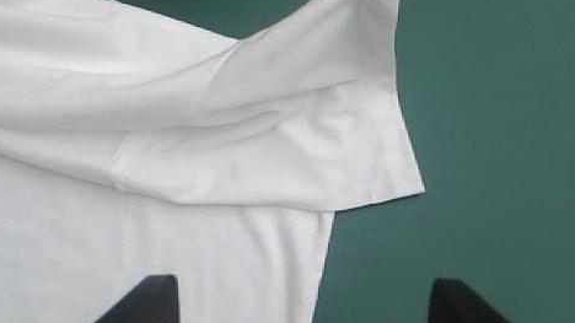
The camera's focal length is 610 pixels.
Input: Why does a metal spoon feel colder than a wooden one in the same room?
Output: Metal conducts heat away from your hand faster than wood does.
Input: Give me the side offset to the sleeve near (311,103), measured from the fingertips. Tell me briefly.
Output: Something like 0.7 cm right.
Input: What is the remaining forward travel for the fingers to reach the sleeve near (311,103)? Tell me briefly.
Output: Around 28.9 cm forward.
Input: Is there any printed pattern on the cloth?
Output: No, it looks plain.
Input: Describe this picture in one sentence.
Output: A white garment with folds and creases lies on a plain dark green surface, with two dark gripper tips showing at the bottom edge.
